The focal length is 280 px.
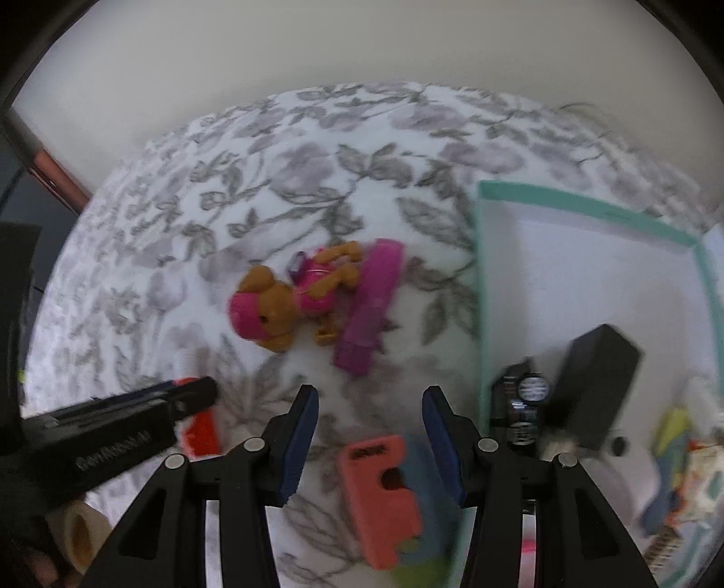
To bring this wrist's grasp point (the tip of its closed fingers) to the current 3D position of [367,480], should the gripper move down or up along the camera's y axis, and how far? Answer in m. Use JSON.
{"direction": "down", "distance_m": 0.037}

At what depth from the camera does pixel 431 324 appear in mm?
149

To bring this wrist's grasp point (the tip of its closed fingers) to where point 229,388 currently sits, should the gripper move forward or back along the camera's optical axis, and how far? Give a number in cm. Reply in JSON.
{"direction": "forward", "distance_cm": 2.8}

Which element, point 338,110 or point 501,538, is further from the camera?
point 338,110

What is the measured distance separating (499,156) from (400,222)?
0.368 ft

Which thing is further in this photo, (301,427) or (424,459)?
(424,459)

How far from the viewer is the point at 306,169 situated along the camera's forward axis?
0.210 metres

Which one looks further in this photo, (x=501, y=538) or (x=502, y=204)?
(x=502, y=204)

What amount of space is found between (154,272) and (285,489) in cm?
24.9

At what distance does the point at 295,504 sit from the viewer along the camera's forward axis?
0.127m

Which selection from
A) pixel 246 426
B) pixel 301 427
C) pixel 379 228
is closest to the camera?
pixel 301 427

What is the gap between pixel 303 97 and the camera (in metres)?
0.276

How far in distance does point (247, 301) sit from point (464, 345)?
0.382ft

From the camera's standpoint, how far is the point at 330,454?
13.5cm

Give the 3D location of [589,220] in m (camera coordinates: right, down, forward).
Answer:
(0.156, -0.068, 0.139)

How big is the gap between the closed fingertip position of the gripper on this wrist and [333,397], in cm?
2.6

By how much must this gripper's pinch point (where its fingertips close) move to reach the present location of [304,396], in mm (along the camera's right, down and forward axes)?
(-25, -7, -27)

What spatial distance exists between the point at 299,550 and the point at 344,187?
0.811 feet

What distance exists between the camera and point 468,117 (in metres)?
0.207

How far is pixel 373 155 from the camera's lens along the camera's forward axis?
202mm

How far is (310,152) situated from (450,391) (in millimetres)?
229

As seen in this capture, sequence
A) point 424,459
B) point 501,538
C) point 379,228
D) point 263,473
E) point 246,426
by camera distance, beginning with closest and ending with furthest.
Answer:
point 501,538, point 263,473, point 424,459, point 246,426, point 379,228

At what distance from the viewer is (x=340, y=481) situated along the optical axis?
129 mm

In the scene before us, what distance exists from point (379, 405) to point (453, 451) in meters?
0.073

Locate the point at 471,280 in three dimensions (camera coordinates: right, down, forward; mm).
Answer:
(61, -22, 154)

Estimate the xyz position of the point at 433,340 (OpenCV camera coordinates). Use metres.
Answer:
(0.036, 0.012, 0.146)

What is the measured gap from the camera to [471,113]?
20.9cm
